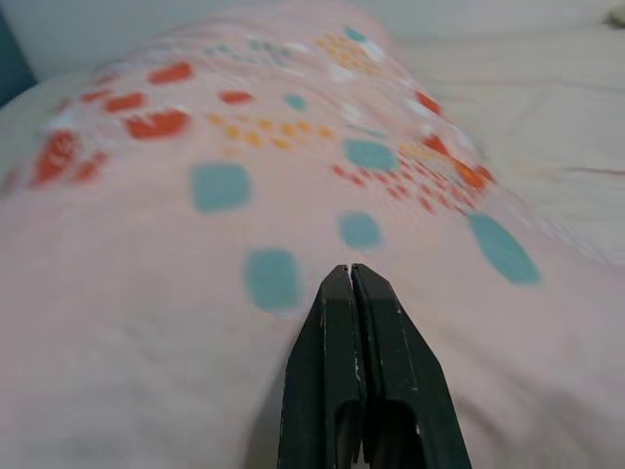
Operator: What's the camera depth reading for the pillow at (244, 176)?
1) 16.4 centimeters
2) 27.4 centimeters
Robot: 1
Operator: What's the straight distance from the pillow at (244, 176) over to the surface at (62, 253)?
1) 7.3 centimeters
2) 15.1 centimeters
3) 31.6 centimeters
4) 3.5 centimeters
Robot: 1
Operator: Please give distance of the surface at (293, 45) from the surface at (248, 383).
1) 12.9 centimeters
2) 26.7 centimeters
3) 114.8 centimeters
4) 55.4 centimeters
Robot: 2
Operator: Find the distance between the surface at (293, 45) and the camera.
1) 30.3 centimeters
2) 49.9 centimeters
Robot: 1
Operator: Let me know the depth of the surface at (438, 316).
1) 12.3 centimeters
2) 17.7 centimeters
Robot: 1
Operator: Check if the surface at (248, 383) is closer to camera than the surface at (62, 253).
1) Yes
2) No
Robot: 1
